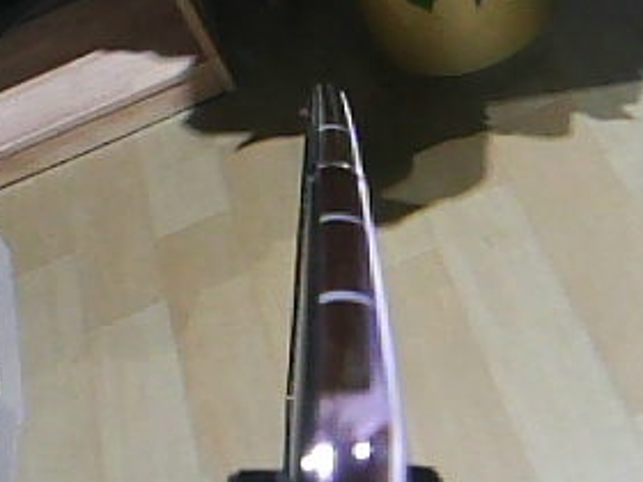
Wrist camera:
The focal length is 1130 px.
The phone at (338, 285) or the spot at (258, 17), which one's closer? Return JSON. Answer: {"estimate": "phone at (338, 285)"}
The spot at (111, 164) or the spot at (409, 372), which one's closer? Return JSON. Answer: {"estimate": "spot at (409, 372)"}
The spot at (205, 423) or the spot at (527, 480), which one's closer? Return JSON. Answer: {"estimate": "spot at (527, 480)"}
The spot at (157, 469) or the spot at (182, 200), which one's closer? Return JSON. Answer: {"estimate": "spot at (157, 469)"}
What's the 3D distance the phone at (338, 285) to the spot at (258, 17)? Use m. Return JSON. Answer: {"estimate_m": 1.83}
